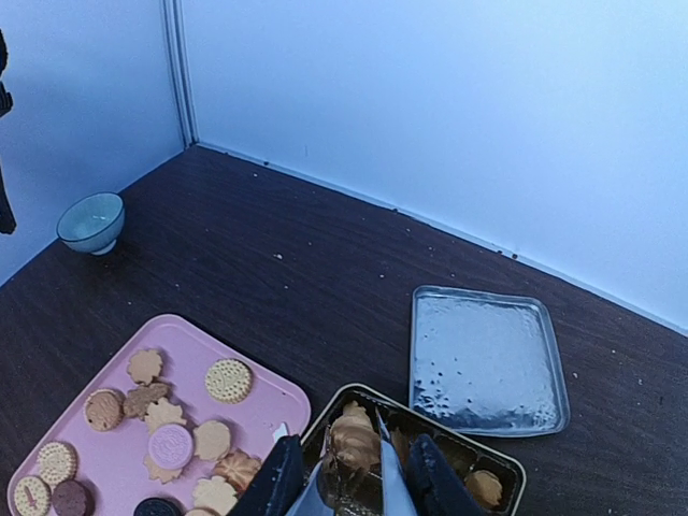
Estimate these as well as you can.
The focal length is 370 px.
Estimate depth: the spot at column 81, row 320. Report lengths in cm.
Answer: Its depth is about 37.7 centimetres.
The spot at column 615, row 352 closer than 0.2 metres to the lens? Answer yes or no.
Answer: no
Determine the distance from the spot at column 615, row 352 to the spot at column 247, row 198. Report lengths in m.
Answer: About 0.601 metres.
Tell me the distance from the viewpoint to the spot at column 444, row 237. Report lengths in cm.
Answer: Close to 53.4 centimetres.
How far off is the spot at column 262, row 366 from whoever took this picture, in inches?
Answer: About 14.5 inches.
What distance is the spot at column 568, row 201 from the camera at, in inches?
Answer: It's 17.6 inches away.
